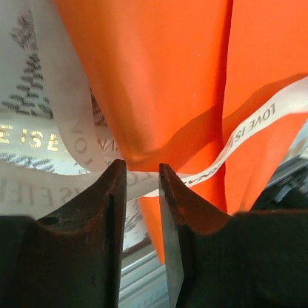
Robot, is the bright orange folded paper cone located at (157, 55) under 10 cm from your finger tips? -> yes
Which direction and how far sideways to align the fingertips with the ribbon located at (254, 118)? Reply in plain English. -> Roughly 8.3 cm right for the ribbon located at (254, 118).
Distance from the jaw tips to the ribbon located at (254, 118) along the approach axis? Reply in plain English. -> 6.5 cm or so.
